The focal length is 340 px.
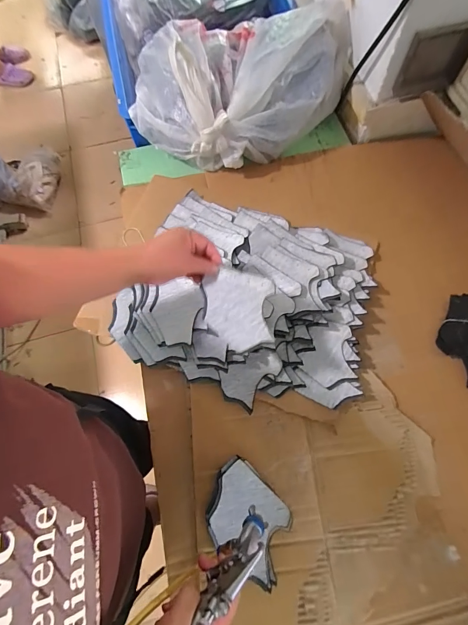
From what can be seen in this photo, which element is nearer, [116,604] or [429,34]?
[116,604]

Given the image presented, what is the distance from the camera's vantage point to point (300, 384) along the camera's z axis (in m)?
0.549

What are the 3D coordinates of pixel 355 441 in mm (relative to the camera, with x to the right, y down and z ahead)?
(186, 198, 521)

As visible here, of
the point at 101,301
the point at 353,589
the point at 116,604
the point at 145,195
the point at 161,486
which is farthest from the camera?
the point at 145,195

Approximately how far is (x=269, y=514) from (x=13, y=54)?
259.3 centimetres

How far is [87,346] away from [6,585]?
4.129 feet

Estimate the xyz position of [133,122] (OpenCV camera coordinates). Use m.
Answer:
(-0.215, -0.410, 0.734)

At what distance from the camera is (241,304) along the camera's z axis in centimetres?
47.8

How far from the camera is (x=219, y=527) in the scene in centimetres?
46.6

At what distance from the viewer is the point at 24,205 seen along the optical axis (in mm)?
1625

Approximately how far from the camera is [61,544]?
0.768 feet

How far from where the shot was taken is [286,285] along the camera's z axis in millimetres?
563

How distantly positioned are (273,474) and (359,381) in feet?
0.638

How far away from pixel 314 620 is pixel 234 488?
0.622ft

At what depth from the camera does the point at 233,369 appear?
0.554m

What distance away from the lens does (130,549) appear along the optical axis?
1.408 feet

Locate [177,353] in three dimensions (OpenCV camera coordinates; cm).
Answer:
(-9.6, 6.8, 57.9)

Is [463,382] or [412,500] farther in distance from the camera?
[463,382]

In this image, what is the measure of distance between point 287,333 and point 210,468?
0.234m

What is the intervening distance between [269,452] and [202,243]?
1.084ft

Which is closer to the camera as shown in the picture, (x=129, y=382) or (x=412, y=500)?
(x=412, y=500)

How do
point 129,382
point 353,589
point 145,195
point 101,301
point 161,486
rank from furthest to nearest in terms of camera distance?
point 129,382, point 145,195, point 101,301, point 161,486, point 353,589

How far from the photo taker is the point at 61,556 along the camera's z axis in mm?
232
